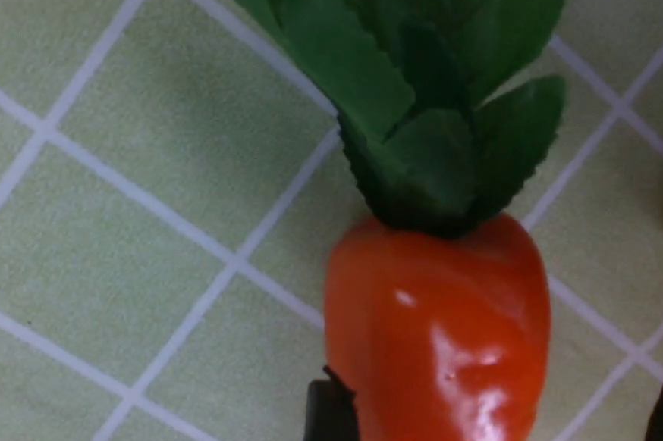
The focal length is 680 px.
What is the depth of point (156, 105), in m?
0.137
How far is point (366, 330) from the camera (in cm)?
12.2
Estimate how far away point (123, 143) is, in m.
0.138
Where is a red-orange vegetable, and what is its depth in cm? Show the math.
Pixel: (435, 357)
Opposite edges: (335, 372), (546, 367)
Size in pixels = sqrt((546 - 335)^2 + (372 - 367)^2) = 211 px
True size: about 3.8 cm
Distance = focal length * true size / size in pixels = 680 * 3.8 / 211 = 12.2 cm
